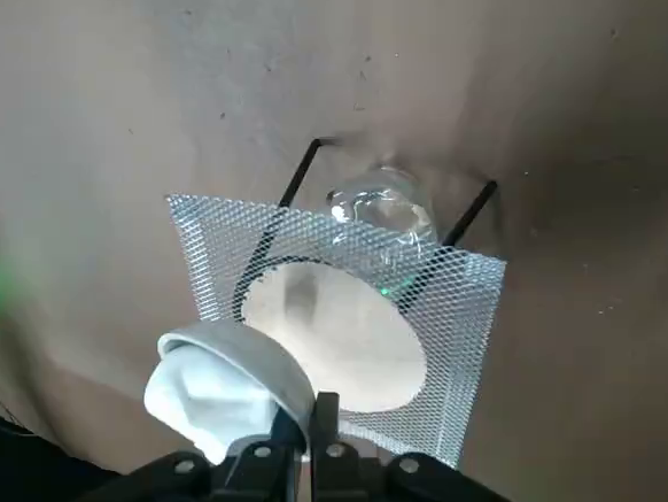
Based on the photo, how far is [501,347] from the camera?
0.318m

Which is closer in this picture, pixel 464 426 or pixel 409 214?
pixel 464 426

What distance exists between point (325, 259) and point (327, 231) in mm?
12

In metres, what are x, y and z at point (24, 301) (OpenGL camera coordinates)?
(-0.388, -0.064, -0.554)

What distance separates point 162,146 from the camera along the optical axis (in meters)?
0.334

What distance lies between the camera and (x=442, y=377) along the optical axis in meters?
0.173

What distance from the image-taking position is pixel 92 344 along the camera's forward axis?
0.549m

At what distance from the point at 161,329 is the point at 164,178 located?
0.624ft

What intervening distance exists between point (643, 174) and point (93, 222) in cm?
42.7

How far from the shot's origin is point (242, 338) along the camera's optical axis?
14.4 centimetres

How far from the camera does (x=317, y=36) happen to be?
9.75 inches

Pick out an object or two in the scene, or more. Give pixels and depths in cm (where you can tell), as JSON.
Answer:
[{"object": "crucible", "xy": [230, 377], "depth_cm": 14.2}, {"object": "small glass vessel", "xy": [381, 209]}, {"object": "square mesh plate", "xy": [444, 280]}]

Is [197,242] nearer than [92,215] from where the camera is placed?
Yes

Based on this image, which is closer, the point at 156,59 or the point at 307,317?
the point at 307,317

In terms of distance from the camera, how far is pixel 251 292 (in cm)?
18.6

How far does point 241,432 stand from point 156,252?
0.978ft

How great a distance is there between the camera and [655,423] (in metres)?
0.304

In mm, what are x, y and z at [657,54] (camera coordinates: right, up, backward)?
(144, 87, -197)
